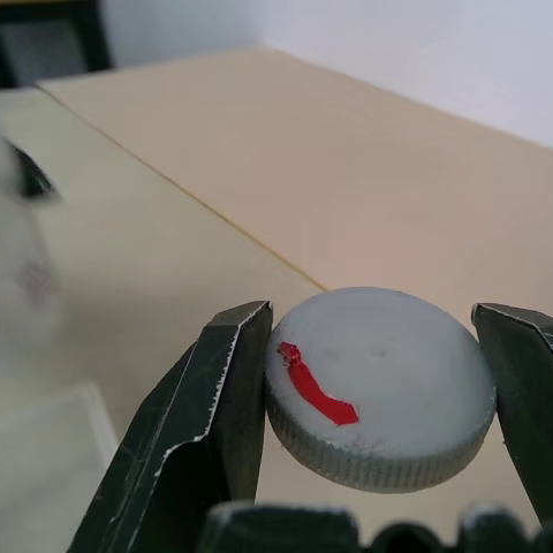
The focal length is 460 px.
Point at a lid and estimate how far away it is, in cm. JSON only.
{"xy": [379, 386], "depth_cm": 8.3}
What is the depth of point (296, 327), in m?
0.095
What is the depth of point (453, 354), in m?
0.094
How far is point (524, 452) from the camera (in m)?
0.077
